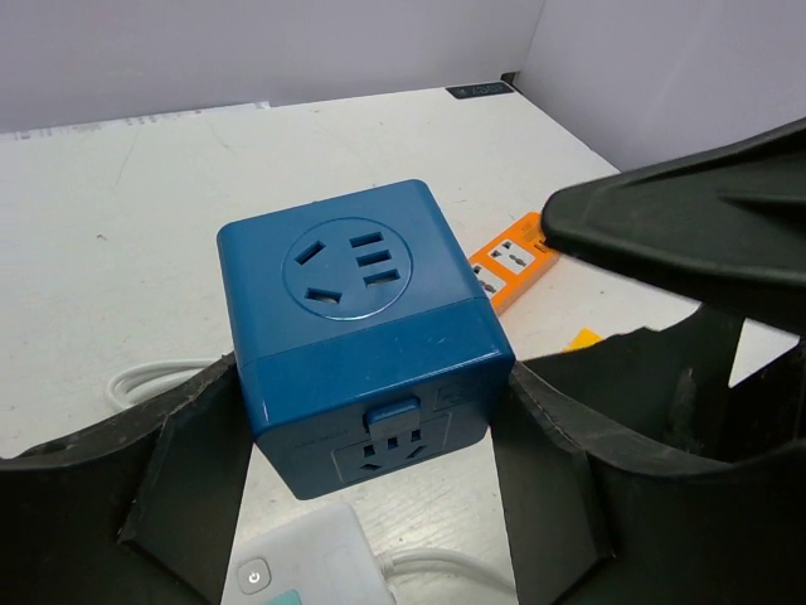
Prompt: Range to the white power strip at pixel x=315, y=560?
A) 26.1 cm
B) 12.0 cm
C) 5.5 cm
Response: A

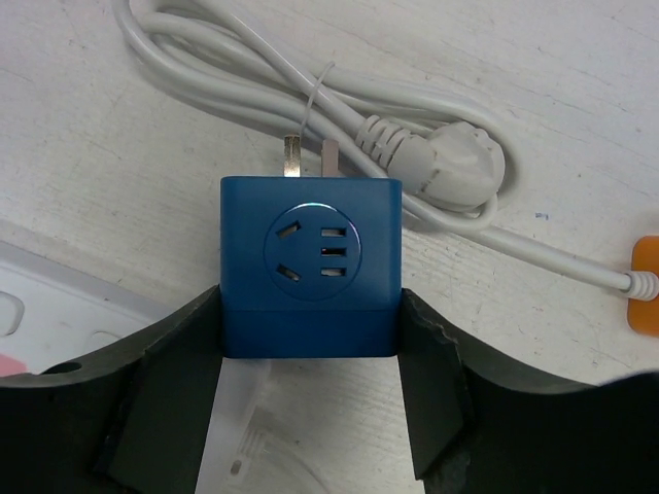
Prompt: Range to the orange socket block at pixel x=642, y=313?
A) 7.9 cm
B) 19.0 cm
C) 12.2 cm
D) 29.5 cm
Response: B

